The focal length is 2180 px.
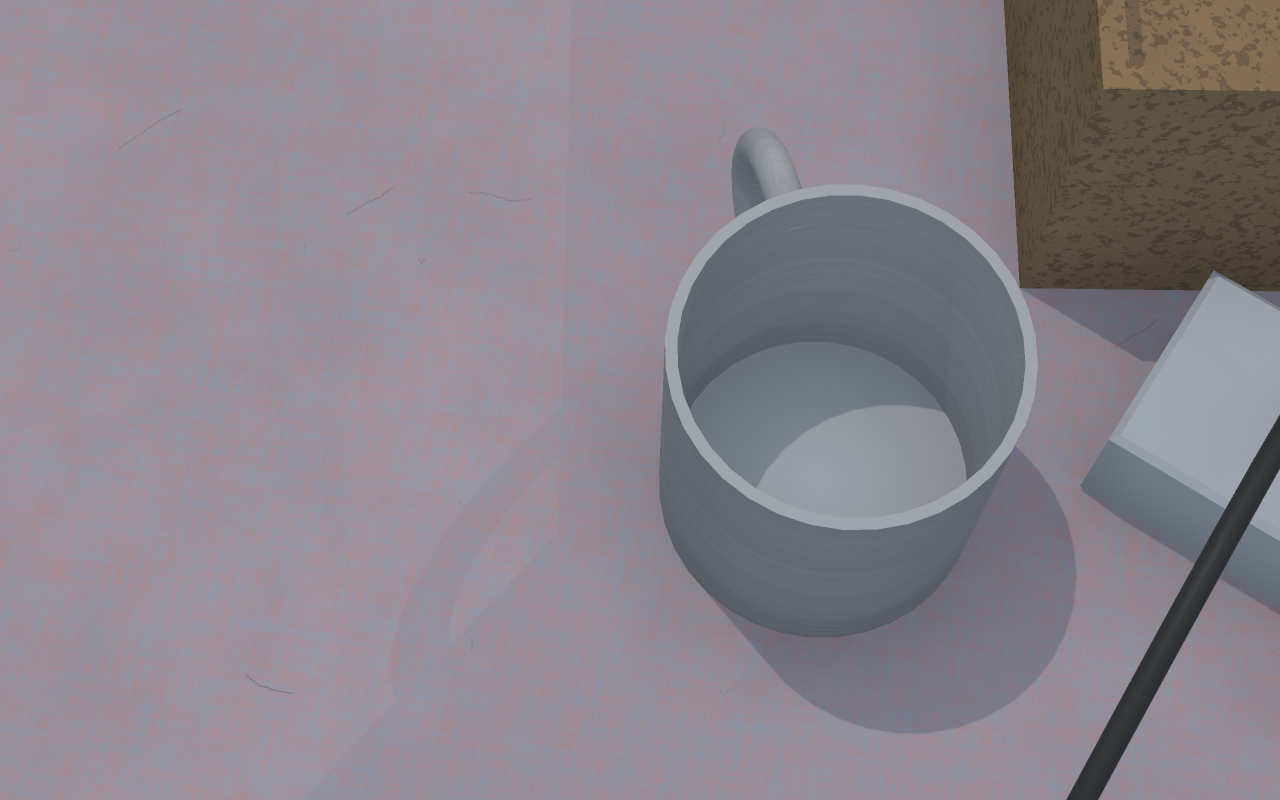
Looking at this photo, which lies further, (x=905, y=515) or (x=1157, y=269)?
(x=1157, y=269)

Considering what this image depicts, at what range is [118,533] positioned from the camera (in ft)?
2.005

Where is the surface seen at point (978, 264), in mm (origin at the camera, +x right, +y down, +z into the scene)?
(84, -34, 539)

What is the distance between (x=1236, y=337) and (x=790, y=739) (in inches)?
6.39

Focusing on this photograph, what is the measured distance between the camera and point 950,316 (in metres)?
0.575

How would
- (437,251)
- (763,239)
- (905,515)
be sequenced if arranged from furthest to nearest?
(437,251), (763,239), (905,515)

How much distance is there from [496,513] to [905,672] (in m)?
0.122

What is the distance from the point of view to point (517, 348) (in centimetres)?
63.2

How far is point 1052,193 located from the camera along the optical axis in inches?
23.25

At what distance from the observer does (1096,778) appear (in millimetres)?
363

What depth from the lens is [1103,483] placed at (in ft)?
1.984

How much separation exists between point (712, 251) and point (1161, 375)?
0.444 ft

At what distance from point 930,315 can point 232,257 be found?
0.207 m

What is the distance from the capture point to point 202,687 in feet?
1.954

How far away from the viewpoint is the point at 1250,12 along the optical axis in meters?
0.669

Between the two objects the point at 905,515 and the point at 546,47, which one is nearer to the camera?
the point at 905,515

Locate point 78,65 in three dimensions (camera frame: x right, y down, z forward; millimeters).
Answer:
(-171, -102, 664)
